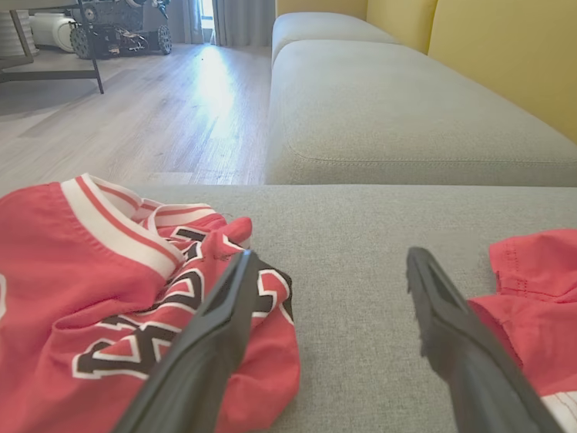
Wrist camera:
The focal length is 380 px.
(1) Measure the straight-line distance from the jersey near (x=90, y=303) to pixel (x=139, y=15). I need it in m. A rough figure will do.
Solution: 3.36m.
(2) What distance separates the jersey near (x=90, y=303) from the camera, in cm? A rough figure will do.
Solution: 18cm.
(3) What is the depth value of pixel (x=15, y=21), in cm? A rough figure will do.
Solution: 258cm.
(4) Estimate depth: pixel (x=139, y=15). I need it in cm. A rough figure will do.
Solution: 298cm.
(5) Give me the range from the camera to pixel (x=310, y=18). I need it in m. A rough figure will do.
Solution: 2.14m.
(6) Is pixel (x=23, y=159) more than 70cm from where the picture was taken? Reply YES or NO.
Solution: YES.
